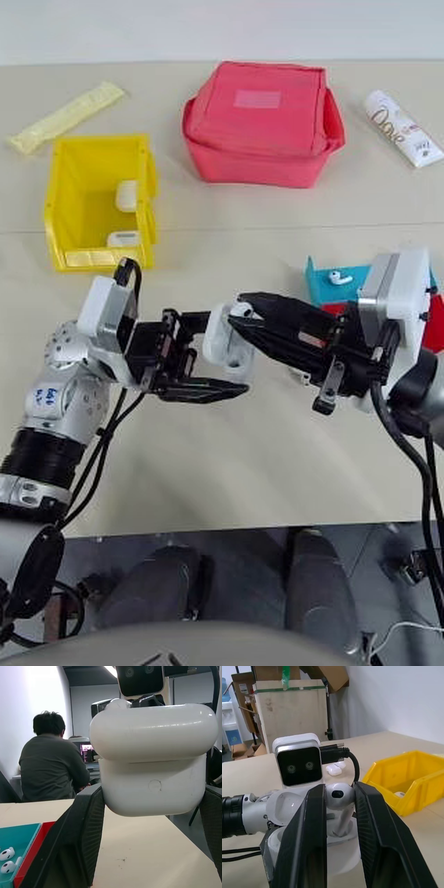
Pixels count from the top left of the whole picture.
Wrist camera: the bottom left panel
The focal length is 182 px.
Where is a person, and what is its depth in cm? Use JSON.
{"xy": [51, 767], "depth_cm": 105.2}
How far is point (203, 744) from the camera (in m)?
0.072
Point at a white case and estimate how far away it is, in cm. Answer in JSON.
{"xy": [153, 781], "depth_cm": 8.5}
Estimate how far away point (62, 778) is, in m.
1.086
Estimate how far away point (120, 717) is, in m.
0.072
